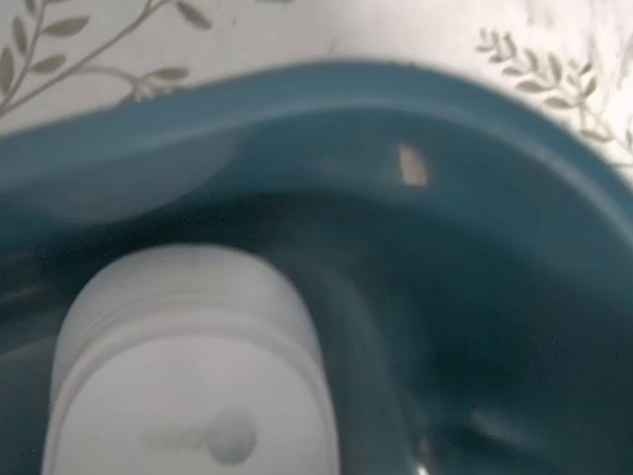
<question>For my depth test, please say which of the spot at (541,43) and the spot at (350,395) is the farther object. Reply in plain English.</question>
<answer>Of the spot at (541,43) and the spot at (350,395), the more remote from the camera is the spot at (541,43).</answer>
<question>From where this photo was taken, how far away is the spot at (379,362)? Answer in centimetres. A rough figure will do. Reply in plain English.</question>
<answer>The picture puts the spot at (379,362) at a depth of 12 cm.</answer>
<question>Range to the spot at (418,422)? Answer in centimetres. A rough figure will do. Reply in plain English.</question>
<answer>In camera coordinates, the spot at (418,422) has a depth of 13 cm.</answer>
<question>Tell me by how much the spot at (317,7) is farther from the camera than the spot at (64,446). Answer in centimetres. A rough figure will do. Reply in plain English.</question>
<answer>Compared with the spot at (64,446), the spot at (317,7) is farther from the lens by 6 cm.</answer>
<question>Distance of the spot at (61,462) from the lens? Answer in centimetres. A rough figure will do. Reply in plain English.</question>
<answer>The picture puts the spot at (61,462) at a depth of 7 cm.</answer>
